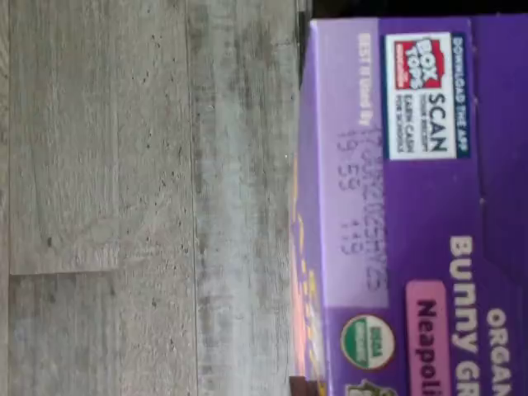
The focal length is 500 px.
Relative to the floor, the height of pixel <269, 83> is 0.0 cm.
